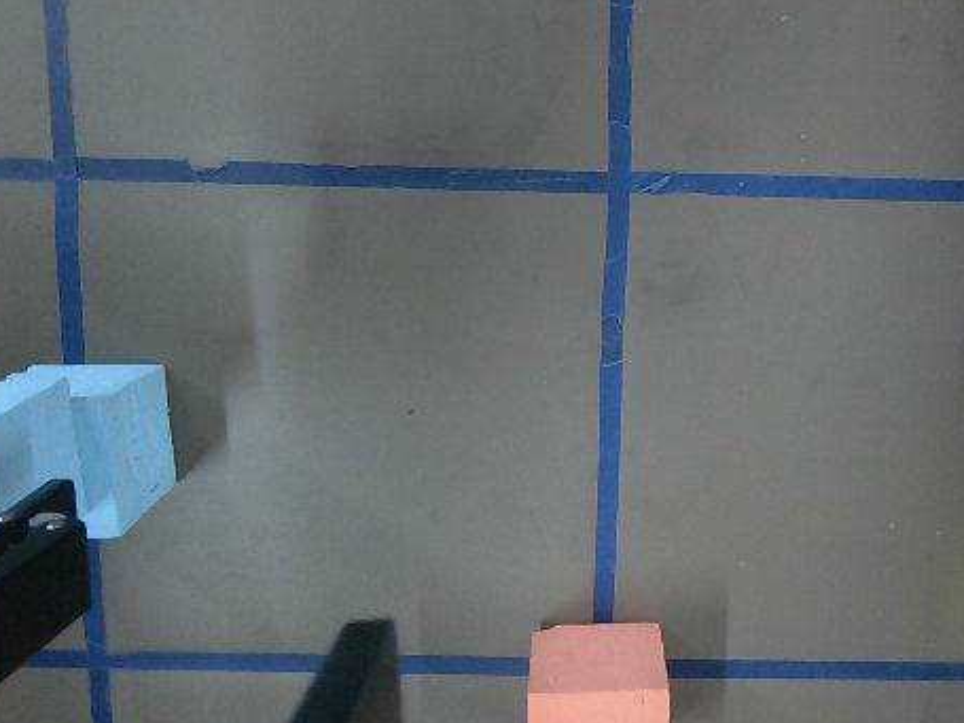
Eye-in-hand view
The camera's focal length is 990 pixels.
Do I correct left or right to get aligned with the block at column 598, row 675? left
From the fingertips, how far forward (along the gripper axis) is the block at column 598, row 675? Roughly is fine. approx. 26 cm
